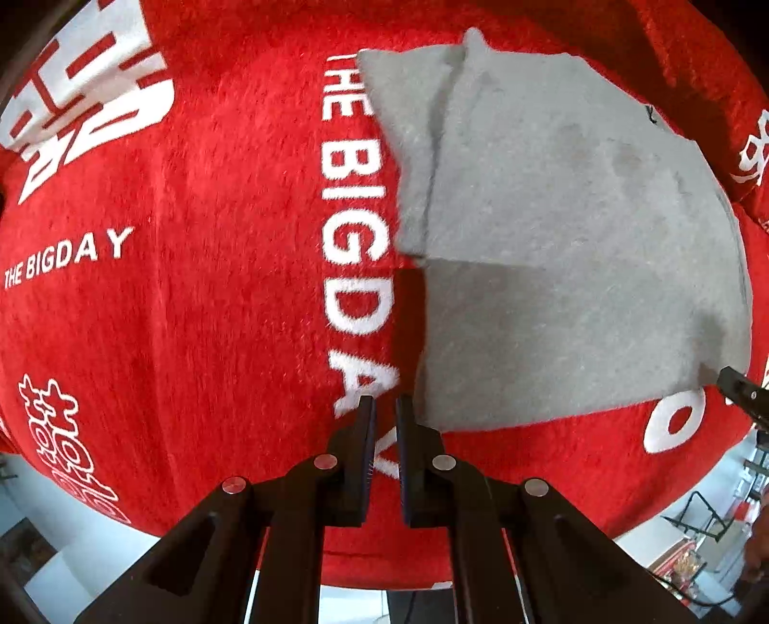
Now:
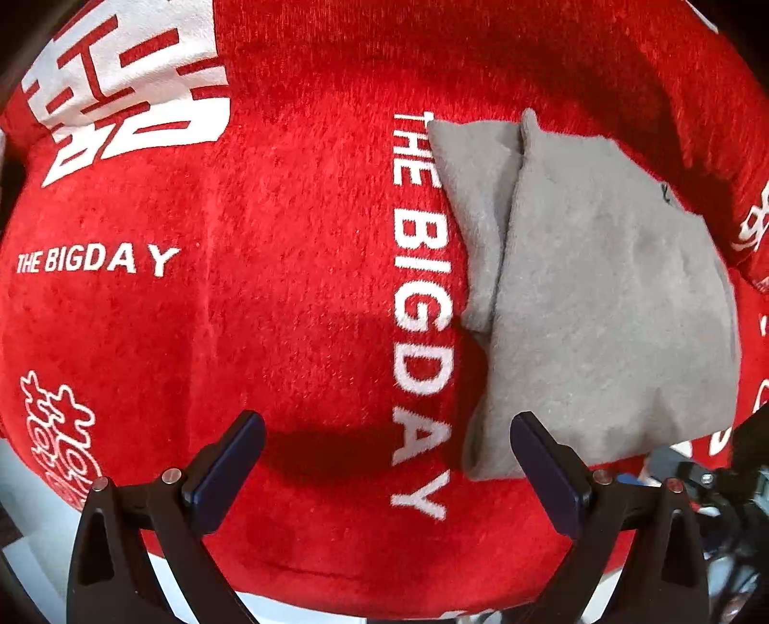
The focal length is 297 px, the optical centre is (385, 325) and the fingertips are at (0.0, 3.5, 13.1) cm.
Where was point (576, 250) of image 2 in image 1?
[533, 161]
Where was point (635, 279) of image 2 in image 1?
[616, 192]
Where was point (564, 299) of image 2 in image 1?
[520, 212]
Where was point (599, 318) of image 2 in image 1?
[571, 234]
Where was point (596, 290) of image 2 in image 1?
[564, 203]
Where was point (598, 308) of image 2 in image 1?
[568, 223]
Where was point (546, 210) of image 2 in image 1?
[489, 119]
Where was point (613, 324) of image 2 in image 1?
[591, 241]
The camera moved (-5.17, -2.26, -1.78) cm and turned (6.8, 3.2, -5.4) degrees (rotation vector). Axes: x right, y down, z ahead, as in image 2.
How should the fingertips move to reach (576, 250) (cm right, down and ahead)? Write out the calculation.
In image 1: (533, 161)
Lens distortion: too large to triangulate
Estimated depth ≈ 19.5 cm
Right of the camera ≈ 15.2 cm
Down from the camera ≈ -6.0 cm
Offset = (right, down, depth) - fingertips = (15.2, -6.0, 19.5) - (0.0, 3.5, 13.1) = (15.2, -9.5, 6.4) cm
Is that point where the fingertips would close? no
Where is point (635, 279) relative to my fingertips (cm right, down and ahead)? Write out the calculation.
In image 1: (616, 192)
Lens distortion: too large to triangulate
Estimated depth ≈ 19.7 cm
Right of the camera ≈ 22.8 cm
Down from the camera ≈ -4.2 cm
Offset = (right, down, depth) - fingertips = (22.8, -4.2, 19.7) - (0.0, 3.5, 13.1) = (22.8, -7.7, 6.6) cm
Is that point where the fingertips would close? no
